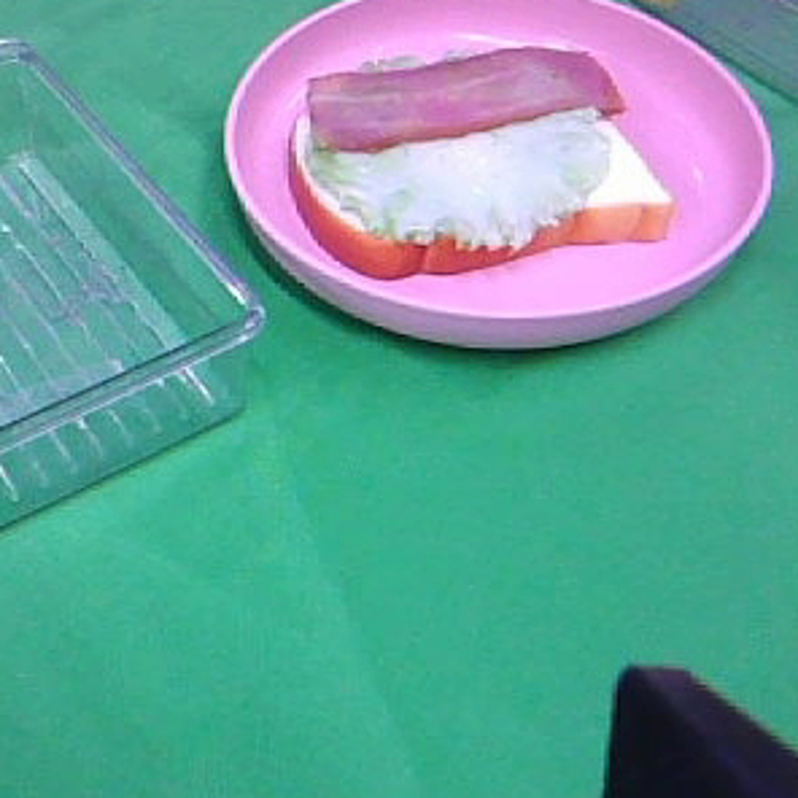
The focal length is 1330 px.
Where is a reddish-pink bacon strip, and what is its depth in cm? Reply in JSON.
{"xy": [478, 93], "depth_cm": 53.5}
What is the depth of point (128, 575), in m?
0.43
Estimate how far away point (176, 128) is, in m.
0.58
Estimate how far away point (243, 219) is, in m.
0.54
